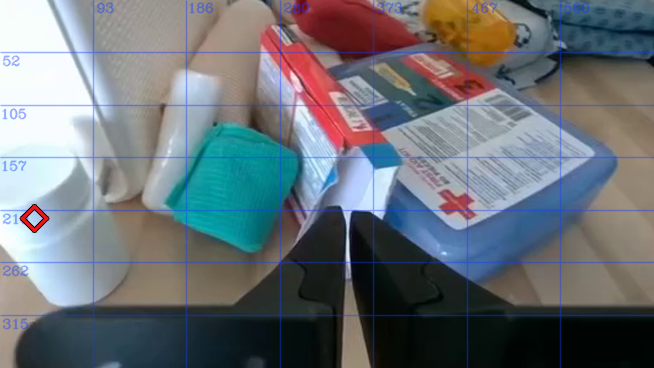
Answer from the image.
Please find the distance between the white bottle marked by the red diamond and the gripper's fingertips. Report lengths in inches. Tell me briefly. Around 5.0in, I'd say.
